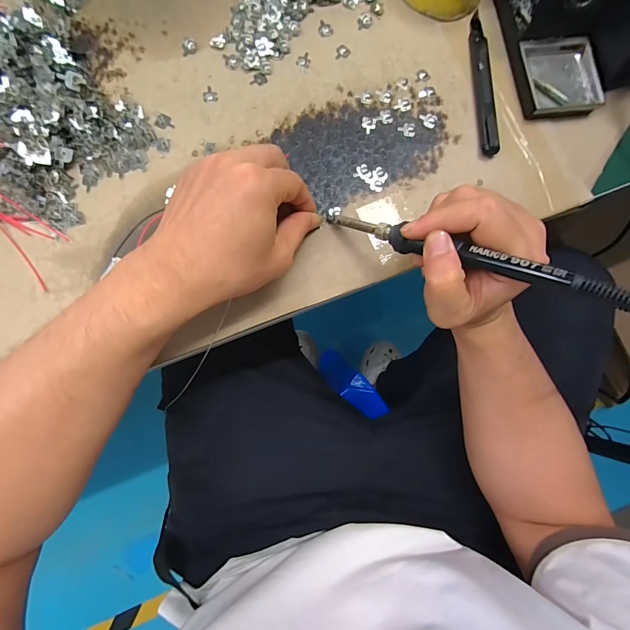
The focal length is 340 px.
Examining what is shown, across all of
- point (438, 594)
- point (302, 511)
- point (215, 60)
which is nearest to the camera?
point (438, 594)

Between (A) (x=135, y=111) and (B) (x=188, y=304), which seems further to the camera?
(A) (x=135, y=111)

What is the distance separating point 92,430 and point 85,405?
0.070 ft

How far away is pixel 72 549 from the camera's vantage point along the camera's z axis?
2.981 feet

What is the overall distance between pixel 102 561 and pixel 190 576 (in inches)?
32.82

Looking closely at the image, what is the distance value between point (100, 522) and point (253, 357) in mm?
962

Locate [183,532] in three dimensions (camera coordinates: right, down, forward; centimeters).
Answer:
(-15.0, 24.7, 38.9)

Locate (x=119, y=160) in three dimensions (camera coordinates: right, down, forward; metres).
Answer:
(-0.160, -0.127, 0.281)

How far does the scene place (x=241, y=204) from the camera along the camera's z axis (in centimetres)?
19.6

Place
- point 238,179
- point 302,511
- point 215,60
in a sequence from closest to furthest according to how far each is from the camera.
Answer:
1. point 238,179
2. point 215,60
3. point 302,511

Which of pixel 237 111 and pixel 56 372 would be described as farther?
pixel 237 111

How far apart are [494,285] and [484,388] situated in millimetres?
113

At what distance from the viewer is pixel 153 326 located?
204 millimetres

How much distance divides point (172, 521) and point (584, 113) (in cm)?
61.0

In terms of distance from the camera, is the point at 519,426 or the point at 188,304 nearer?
the point at 188,304

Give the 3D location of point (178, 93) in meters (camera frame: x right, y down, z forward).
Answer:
(-0.118, -0.191, 0.295)

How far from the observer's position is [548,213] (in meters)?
0.31

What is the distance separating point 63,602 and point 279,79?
49.93 inches

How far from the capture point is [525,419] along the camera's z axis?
0.29 metres

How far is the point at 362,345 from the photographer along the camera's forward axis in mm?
999

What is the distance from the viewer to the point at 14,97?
0.26 m

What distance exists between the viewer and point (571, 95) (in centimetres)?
31.7

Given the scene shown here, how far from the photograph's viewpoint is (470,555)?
0.31 meters
